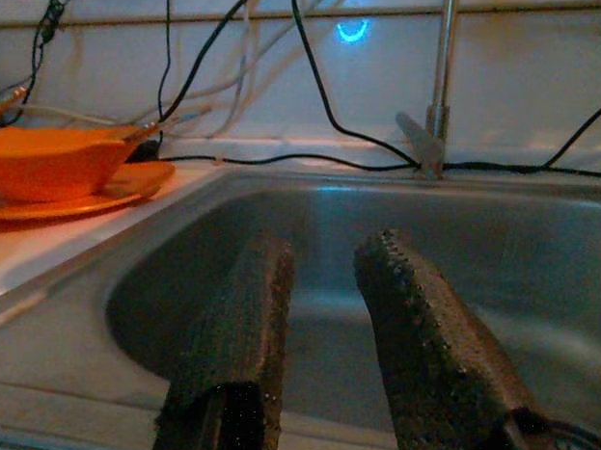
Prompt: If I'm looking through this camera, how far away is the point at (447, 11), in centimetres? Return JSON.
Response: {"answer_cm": 40}

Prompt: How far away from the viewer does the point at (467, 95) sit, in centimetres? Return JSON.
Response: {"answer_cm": 48}

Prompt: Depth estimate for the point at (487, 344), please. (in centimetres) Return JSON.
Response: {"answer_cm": 6}

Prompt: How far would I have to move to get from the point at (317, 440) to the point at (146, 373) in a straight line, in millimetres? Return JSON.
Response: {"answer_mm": 81}

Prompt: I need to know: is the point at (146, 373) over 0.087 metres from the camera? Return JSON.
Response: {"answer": true}

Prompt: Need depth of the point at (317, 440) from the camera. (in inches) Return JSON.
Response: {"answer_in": 4}

